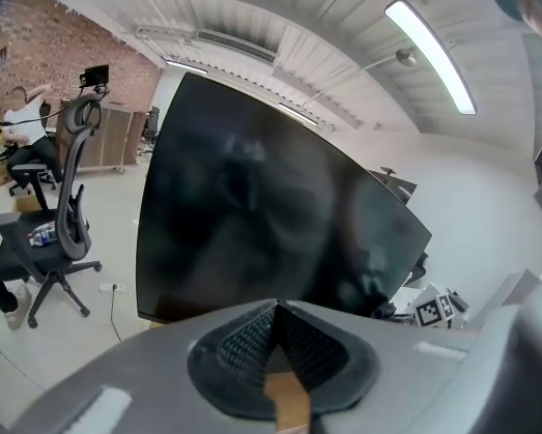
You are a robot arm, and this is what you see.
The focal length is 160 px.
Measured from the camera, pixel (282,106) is 352.1 cm away.
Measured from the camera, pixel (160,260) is 16.8 cm away.
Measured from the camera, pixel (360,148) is 303.4 cm away.
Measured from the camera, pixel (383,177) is 190.5 cm away.
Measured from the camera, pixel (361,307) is 30.7 cm away.
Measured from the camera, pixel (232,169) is 15.9 cm away.
